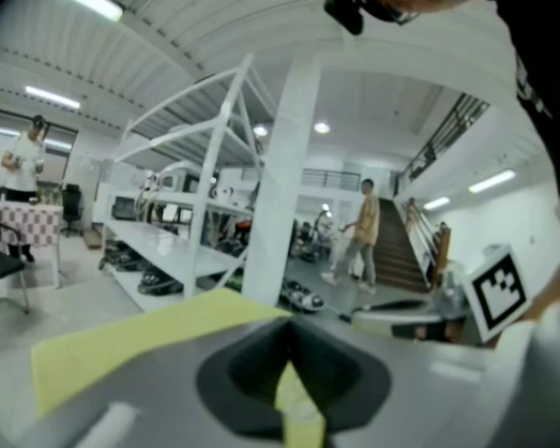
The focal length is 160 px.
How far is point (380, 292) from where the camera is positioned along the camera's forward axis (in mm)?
2044

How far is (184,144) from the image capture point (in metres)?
1.078

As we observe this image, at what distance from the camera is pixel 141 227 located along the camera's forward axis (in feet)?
5.637

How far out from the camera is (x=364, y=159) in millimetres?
6086

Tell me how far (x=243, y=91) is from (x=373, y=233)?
2621 millimetres

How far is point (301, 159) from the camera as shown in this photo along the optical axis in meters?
1.216

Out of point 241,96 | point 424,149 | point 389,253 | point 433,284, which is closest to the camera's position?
point 241,96

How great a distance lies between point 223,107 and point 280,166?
1.681ft

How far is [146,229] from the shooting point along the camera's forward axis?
65.46 inches

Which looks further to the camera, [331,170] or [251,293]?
[331,170]

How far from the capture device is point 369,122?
215.80 inches

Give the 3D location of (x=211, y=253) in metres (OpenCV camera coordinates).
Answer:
(-0.581, 0.244, 1.296)

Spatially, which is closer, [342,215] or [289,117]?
[289,117]

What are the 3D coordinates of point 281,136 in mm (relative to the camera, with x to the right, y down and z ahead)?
(5, -642, 1118)

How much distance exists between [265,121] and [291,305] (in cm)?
159.1

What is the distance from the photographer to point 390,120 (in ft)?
15.745

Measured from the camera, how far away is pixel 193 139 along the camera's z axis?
3.298 feet

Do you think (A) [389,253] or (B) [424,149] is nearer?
(A) [389,253]

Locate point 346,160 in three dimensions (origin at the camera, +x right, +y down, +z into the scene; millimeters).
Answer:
(2819, -2773, 6437)

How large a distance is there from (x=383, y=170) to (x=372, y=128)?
6.015ft

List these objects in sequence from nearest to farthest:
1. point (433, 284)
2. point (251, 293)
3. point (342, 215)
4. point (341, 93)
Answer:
point (251, 293), point (433, 284), point (341, 93), point (342, 215)

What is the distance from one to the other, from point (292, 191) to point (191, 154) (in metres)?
0.963

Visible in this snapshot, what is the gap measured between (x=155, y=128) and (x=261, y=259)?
1980mm
